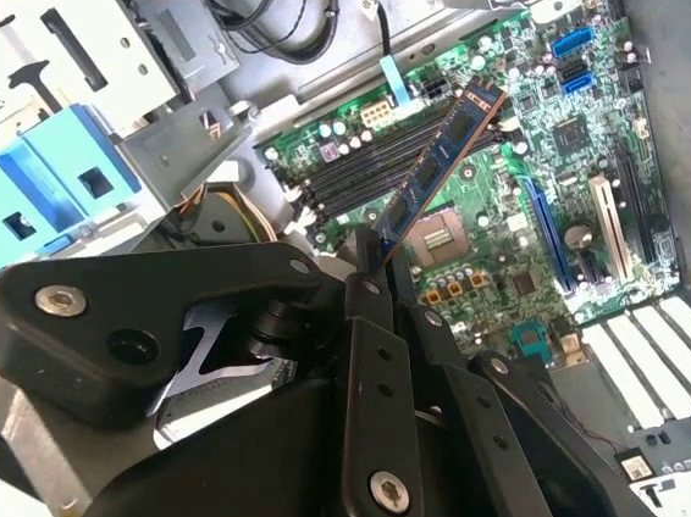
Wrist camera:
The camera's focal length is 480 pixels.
Estimate how far from the lens the spot at (x=442, y=361) is. Use centimetres. Roughly is fine. Reply in plain English. Around 10 cm.
Say which is more distant from the camera: the spot at (x=517, y=278) or the spot at (x=474, y=144). Reply in plain English. The spot at (x=517, y=278), I'd say.
How far back from the lens is the spot at (x=36, y=48)? Use centimetres. Roughly is fine. Reply in plain English. 18 cm from the camera.
Quick one: depth of the spot at (x=232, y=183)? Use centimetres. Roughly is fine. Reply in plain English. Looks like 35 cm.
What's the distance between the spot at (x=232, y=183) and the spot at (x=36, y=48)? Use centimetres. Roughly is fine. Reply in plain English. It comes to 18 cm.
what's the real distance the spot at (x=230, y=42) to the spot at (x=517, y=278)
Use centimetres. Roughly is fine. Reply in plain English. They're about 26 cm apart.
